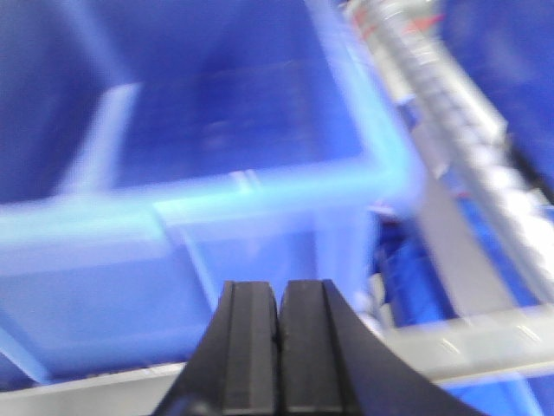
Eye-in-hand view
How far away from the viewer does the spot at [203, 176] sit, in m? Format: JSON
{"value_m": 0.465}
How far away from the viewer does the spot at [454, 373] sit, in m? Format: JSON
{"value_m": 0.329}
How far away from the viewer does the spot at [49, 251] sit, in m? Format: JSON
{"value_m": 0.219}
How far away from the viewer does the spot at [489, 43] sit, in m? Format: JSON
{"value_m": 0.509}
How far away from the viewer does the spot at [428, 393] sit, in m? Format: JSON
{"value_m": 0.068}
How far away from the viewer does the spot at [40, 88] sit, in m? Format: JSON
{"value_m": 0.514}
